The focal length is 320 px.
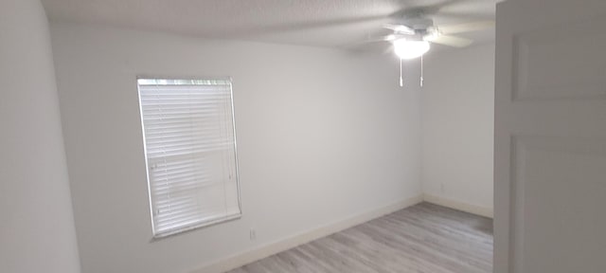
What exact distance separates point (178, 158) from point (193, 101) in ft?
1.69

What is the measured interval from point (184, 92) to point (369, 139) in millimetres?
2445

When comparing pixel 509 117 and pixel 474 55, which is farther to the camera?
pixel 474 55

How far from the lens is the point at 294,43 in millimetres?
3295

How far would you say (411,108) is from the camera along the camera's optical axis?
4727 mm

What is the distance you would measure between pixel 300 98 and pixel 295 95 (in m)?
0.07

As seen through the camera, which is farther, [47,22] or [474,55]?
[474,55]

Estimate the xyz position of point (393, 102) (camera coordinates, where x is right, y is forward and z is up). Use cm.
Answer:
(127, 447, 47)

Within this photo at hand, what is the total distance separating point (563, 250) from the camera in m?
1.10

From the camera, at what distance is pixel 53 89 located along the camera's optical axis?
1.98 metres

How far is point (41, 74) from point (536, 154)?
2156mm

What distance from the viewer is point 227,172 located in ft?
10.1

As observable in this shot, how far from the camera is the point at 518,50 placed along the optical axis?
3.85 feet

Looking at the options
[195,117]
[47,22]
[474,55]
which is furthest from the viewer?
[474,55]

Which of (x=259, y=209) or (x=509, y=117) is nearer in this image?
(x=509, y=117)

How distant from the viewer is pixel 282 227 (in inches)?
137

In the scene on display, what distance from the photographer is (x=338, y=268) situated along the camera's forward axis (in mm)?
3039

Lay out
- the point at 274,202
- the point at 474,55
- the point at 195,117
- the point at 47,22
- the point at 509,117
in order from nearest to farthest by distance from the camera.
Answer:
the point at 509,117 < the point at 47,22 < the point at 195,117 < the point at 274,202 < the point at 474,55

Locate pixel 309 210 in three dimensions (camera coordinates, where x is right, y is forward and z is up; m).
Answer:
(0.07, 3.68, -0.86)

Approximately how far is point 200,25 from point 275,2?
0.76 meters

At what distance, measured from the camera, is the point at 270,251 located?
338cm

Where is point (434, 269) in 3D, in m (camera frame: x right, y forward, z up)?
(1.22, 2.96, -1.24)

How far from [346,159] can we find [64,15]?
9.93 feet
